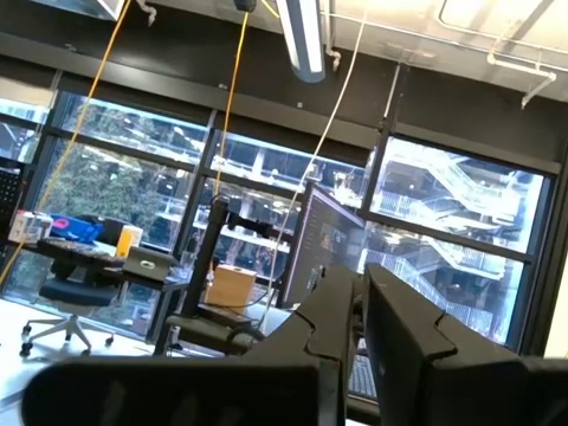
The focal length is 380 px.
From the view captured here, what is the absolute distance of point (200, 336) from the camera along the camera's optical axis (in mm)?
1193

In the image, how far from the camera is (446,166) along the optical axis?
3.247m

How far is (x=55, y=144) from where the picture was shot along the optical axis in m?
3.660

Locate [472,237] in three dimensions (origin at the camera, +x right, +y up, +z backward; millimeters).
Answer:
(1654, -213, -3201)

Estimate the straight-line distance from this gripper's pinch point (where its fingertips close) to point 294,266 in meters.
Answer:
0.986

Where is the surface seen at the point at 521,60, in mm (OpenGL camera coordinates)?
(1775, 1142, -2695)

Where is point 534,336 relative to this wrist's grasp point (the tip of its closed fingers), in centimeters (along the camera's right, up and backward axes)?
(45.9, -21.8, -57.6)

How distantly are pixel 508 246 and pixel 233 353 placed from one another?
290.8cm

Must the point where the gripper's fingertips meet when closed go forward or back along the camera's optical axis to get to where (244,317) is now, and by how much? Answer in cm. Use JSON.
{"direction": "forward", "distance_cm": 123.3}

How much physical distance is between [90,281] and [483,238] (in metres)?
3.277

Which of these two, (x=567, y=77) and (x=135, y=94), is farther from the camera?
(x=135, y=94)

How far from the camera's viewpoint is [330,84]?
329.0cm

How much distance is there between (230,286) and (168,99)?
8.495 feet

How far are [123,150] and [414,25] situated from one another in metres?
2.664

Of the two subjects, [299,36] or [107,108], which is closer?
[299,36]

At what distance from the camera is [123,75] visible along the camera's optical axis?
3.498 metres

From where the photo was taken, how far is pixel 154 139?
3572mm

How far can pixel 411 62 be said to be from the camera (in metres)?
3.159

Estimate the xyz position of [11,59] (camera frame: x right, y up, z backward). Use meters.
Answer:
(-2.428, 1.372, -3.681)

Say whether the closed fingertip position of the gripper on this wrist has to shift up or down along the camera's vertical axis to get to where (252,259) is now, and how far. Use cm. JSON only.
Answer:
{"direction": "down", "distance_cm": 16.5}

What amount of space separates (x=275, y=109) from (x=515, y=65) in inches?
75.41

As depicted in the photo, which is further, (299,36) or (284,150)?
(284,150)

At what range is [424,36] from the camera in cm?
281.7

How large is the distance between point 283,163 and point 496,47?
6.206 feet

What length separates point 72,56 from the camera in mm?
3542
